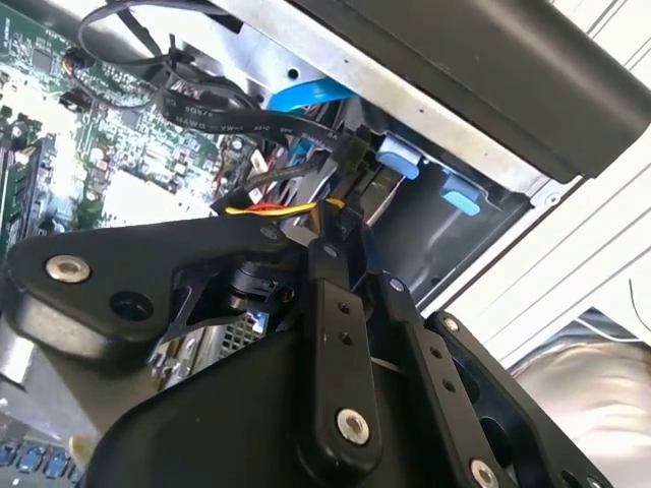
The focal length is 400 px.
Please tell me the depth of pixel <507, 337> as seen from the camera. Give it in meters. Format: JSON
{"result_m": 0.461}

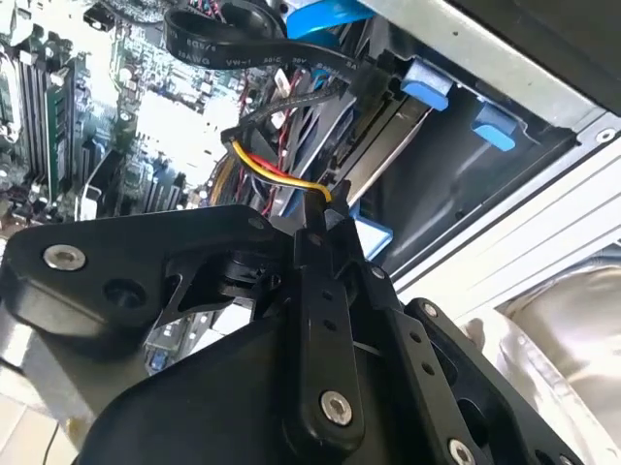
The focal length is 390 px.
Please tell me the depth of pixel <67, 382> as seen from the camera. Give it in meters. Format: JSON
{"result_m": 0.064}

